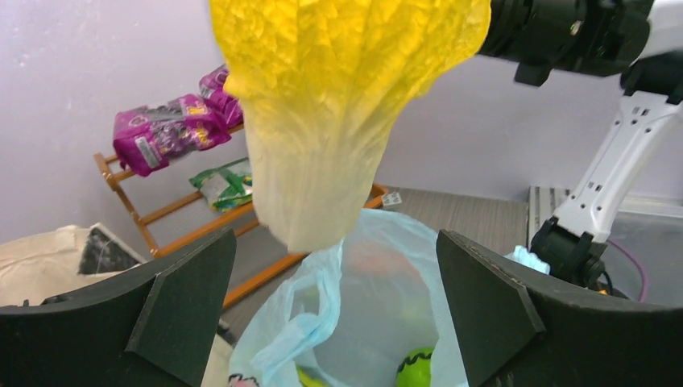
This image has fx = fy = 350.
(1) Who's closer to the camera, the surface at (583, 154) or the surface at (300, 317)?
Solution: the surface at (300, 317)
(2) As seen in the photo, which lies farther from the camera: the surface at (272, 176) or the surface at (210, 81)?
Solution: the surface at (210, 81)
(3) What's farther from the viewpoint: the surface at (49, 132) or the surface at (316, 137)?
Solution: the surface at (49, 132)
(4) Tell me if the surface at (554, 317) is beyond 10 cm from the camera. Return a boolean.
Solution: false
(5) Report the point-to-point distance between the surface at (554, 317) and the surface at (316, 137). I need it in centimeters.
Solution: 10.8 cm
